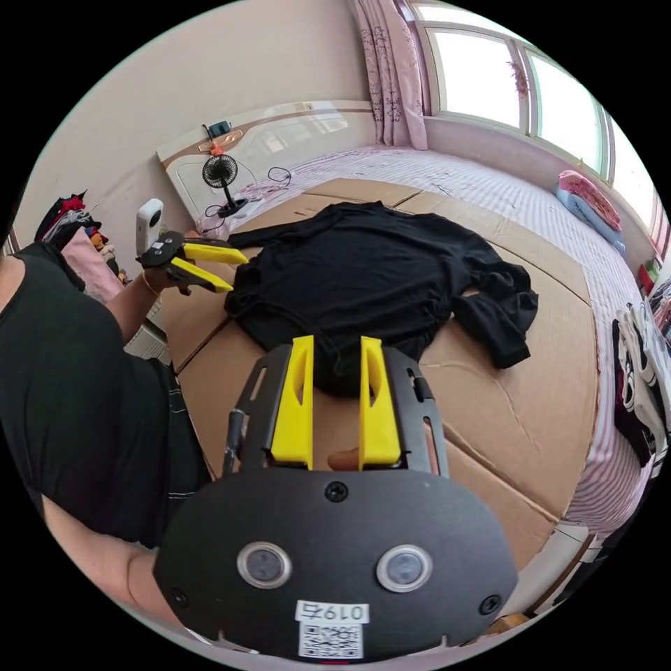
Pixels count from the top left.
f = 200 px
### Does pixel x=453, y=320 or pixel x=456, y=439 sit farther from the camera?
pixel x=453, y=320

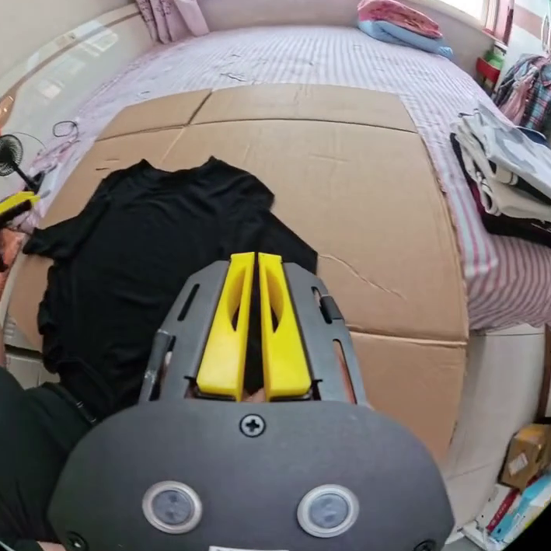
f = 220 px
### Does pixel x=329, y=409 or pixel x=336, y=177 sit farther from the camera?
pixel x=336, y=177

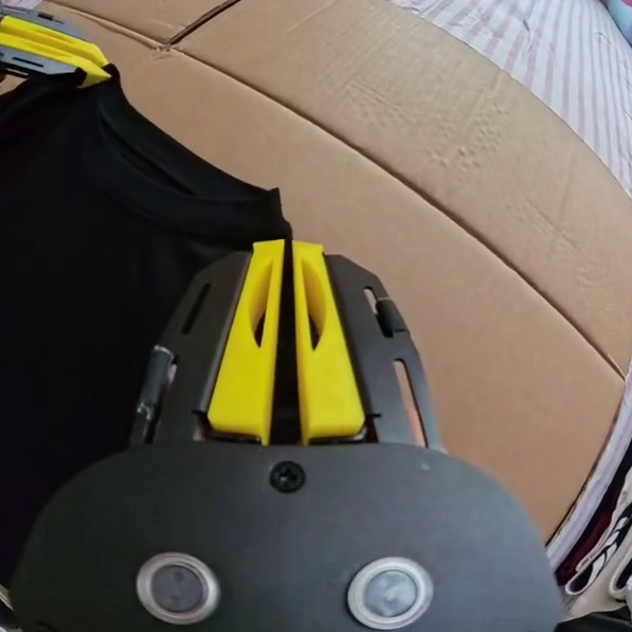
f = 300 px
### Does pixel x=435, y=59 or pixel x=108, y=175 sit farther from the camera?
pixel x=435, y=59

